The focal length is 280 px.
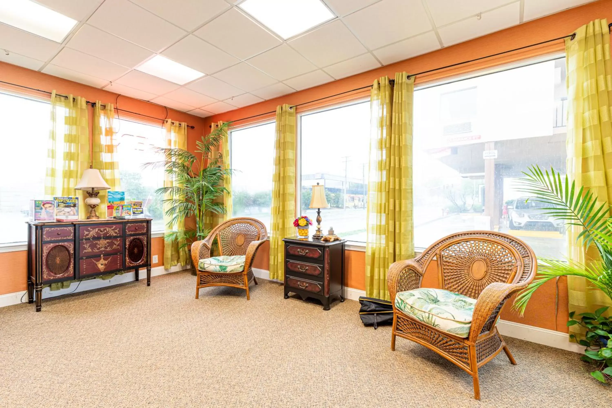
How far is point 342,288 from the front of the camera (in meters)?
3.40

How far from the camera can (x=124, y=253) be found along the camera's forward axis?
369cm

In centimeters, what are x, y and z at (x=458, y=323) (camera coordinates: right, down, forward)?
(98, 76, 178)

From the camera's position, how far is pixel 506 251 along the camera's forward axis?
2.18m

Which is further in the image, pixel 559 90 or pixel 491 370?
pixel 559 90

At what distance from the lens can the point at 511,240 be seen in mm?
2186

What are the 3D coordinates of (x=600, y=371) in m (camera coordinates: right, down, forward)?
(2.00, 1.14, 1.88)

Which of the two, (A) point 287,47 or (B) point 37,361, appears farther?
(A) point 287,47

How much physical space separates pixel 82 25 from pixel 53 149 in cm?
176

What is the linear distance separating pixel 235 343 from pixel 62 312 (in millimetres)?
2140

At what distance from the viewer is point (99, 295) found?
3.54 meters

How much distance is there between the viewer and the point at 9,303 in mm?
3191

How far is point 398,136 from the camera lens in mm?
3035

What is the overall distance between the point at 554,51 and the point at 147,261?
16.7 feet

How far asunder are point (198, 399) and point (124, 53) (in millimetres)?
3314

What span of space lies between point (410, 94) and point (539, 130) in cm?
123

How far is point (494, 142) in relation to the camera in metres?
2.74

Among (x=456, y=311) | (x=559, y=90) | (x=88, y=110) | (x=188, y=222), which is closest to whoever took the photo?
(x=456, y=311)

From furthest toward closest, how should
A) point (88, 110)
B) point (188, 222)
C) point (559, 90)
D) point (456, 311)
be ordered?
point (188, 222)
point (88, 110)
point (559, 90)
point (456, 311)

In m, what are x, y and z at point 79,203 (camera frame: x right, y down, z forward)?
(-2.91, 0.00, 3.56)

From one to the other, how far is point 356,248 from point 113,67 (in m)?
3.62

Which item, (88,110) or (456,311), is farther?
(88,110)

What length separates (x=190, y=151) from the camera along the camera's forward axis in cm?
502
